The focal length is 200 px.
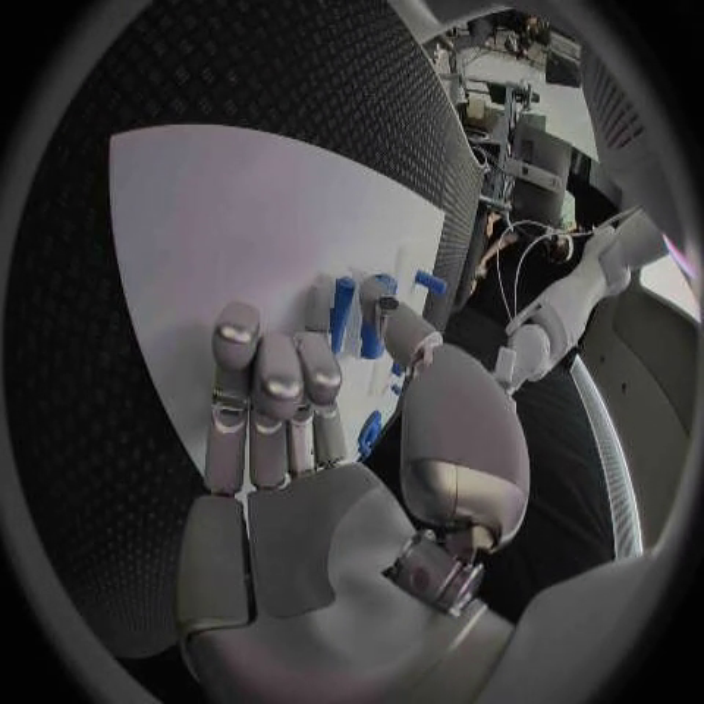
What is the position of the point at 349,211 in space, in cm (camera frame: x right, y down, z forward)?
(0.2, -8.0, 12.9)

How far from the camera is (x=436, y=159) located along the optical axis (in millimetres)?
201

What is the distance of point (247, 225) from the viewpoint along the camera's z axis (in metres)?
0.082

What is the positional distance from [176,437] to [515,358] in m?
0.455

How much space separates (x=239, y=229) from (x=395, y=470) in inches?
20.67

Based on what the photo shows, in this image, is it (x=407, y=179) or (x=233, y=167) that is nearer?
(x=233, y=167)

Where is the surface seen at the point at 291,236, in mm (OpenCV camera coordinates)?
(-32, -52, 103)

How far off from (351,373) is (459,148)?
0.371 meters

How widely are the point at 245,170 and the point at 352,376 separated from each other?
0.184 metres

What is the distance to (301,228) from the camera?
10.6 centimetres

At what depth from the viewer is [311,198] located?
0.103m

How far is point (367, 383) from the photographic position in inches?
10.45

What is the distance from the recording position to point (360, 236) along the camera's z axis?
0.480 ft

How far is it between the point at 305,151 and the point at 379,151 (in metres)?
0.077

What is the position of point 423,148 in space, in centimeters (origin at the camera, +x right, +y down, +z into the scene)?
(8.8, -18.6, 17.2)

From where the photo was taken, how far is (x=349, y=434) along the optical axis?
11.32 inches

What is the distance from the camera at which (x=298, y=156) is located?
0.280 feet

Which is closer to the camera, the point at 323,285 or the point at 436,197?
the point at 323,285

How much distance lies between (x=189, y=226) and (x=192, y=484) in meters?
0.138

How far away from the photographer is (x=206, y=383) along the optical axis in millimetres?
93

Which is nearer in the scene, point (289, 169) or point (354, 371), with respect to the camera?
point (289, 169)

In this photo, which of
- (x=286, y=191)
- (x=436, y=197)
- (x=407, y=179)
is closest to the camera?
(x=286, y=191)

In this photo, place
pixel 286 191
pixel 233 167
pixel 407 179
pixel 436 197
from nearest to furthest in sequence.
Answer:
1. pixel 233 167
2. pixel 286 191
3. pixel 407 179
4. pixel 436 197
